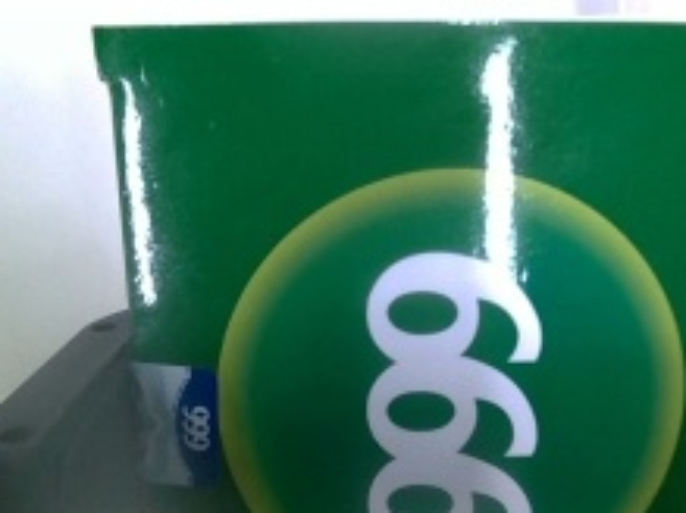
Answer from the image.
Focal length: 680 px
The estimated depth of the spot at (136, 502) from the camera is 8.3 centimeters.
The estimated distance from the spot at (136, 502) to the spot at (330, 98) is 5.4 centimeters.
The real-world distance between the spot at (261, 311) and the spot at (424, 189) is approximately 2.3 centimeters.
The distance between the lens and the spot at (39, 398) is 7.3 centimeters.
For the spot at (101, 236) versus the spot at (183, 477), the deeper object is the spot at (101, 236).
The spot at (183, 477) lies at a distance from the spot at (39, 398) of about 1.9 centimeters.
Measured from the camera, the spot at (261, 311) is 7.7 centimeters away.
